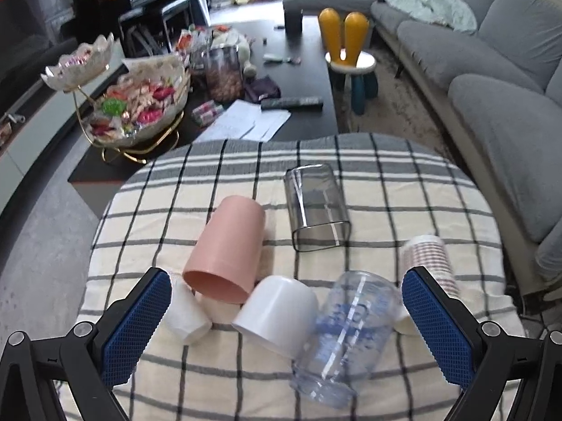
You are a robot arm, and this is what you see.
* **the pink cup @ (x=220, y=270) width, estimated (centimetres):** 6.6
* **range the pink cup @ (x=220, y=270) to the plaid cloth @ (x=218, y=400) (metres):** 0.141
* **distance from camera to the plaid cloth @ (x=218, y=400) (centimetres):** 21.5
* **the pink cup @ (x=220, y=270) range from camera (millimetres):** 244
